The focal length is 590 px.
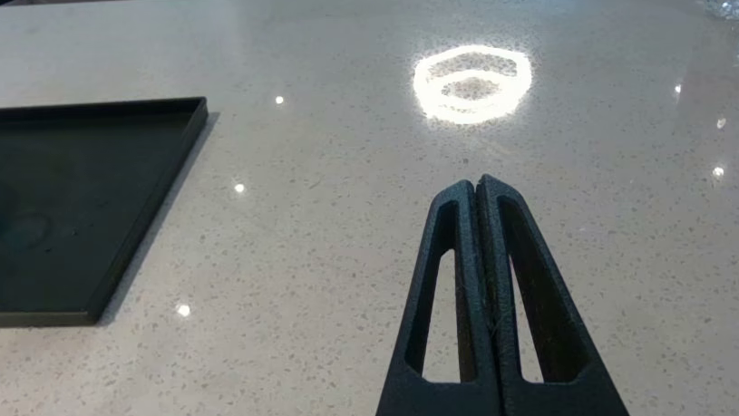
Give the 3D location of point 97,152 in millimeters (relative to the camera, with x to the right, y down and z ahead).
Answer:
(-229, -46, 520)

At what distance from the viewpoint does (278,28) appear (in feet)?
2.218

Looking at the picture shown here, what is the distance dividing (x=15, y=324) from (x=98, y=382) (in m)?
0.083

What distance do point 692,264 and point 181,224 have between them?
348 mm

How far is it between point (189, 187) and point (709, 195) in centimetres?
38.4

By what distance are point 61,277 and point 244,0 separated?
457mm

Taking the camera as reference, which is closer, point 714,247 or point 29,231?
point 714,247

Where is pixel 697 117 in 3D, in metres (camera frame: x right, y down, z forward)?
(0.265, -0.074, 0.452)

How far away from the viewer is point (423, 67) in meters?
0.568

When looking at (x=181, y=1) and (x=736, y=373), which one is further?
(x=181, y=1)

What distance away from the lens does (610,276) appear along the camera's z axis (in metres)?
0.344

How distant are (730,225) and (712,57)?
9.13 inches

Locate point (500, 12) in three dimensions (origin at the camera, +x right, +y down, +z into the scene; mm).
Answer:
(144, -216, 641)

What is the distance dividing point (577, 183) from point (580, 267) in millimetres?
83

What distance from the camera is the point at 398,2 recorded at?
0.690m

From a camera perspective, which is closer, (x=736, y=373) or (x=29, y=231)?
(x=736, y=373)

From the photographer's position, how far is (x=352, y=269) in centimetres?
37.9

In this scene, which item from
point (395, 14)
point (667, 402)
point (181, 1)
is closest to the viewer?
point (667, 402)

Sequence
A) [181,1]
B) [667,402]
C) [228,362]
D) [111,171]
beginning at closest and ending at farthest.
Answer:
1. [667,402]
2. [228,362]
3. [111,171]
4. [181,1]

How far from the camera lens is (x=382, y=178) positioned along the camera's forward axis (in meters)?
0.448

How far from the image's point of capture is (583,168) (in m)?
0.425

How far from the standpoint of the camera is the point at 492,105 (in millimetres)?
503

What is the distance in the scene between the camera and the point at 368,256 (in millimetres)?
386
